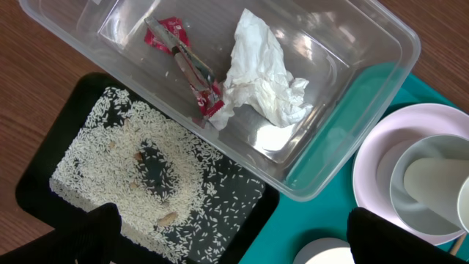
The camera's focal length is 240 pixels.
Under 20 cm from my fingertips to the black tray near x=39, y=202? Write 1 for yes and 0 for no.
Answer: 0
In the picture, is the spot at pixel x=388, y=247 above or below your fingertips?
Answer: below
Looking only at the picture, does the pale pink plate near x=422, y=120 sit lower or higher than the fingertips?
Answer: higher
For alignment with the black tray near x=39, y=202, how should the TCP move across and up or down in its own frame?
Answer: left by 25.9 cm, down by 14.8 cm
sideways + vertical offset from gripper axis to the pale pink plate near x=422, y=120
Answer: right by 24.6 cm, down by 5.0 cm
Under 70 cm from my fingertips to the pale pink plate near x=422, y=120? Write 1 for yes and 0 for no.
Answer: 1
